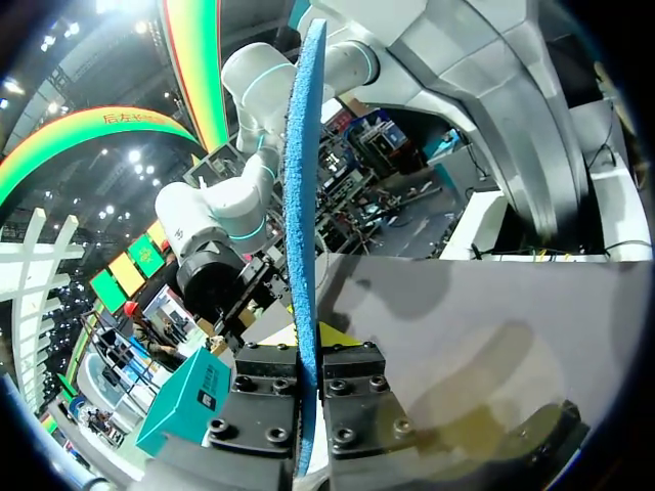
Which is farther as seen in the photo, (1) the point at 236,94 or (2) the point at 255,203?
(2) the point at 255,203

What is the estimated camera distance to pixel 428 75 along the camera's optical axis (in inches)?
10.83

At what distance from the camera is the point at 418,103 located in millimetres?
385

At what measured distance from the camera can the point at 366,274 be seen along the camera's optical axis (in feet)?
1.809

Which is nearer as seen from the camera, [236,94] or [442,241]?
[236,94]

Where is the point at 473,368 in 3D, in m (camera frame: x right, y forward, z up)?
(0.174, 0.169, -0.141)

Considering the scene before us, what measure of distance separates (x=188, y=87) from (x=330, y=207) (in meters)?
4.176

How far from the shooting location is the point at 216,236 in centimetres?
30.6

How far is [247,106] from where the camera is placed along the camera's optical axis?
310 mm

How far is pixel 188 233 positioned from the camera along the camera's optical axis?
0.280 metres

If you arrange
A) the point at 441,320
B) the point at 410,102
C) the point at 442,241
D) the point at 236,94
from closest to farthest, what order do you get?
the point at 441,320 → the point at 236,94 → the point at 410,102 → the point at 442,241

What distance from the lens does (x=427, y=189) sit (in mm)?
2566

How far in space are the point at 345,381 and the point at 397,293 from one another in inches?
14.43

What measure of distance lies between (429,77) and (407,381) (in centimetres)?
50.9

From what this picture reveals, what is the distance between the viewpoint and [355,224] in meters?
2.739

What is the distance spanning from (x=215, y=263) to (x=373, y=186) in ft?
9.639

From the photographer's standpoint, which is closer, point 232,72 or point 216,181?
point 232,72

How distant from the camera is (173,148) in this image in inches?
172.96

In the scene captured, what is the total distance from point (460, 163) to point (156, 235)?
24.544ft

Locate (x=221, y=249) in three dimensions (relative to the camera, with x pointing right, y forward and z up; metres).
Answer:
(-0.134, 0.275, -0.006)

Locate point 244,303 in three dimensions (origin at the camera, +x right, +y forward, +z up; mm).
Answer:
(-107, 286, -83)

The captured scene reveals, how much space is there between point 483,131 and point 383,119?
5.280 m

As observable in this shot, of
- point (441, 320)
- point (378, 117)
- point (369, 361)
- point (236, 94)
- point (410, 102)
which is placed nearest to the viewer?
point (369, 361)
